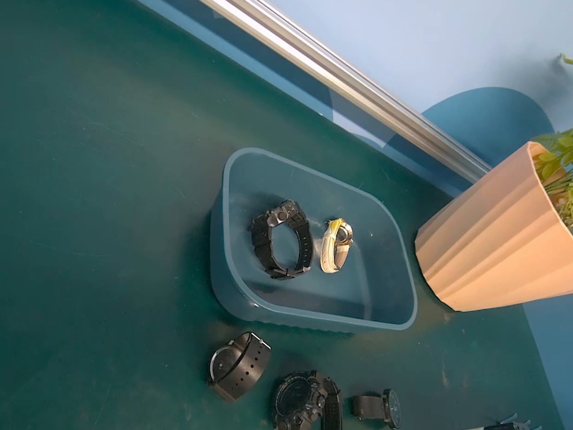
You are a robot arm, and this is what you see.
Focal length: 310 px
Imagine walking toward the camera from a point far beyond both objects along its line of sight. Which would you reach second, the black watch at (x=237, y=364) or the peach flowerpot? the black watch
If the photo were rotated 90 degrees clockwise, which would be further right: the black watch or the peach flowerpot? the peach flowerpot
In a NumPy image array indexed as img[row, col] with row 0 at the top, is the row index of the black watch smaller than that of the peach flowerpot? no
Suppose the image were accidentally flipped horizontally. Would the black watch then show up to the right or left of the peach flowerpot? right
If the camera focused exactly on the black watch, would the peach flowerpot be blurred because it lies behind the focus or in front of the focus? behind the focus
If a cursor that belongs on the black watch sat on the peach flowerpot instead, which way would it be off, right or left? right
